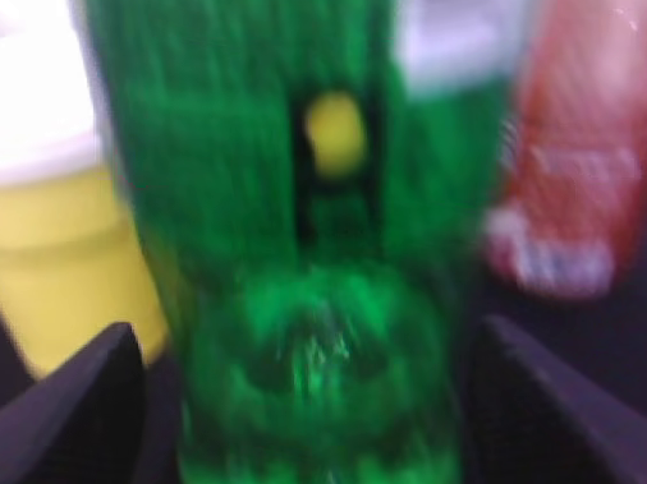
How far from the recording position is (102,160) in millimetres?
146

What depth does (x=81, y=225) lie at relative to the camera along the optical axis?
150 millimetres

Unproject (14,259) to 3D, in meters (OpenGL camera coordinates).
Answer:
(-0.074, -0.004, -0.150)

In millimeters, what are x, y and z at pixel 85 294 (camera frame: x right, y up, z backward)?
(-60, -13, -159)

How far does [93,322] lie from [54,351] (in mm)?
14

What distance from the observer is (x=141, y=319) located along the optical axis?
171 millimetres

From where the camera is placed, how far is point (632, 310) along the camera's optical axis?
16.7cm

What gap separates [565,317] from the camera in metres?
0.169

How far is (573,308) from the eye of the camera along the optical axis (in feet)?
0.564

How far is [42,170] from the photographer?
0.137 metres

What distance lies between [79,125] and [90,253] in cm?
3.3

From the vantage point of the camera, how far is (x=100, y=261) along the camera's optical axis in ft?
0.519

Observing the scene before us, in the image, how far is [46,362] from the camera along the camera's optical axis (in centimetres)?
16.8

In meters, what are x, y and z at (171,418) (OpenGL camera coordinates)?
(-0.037, -0.043, -0.152)
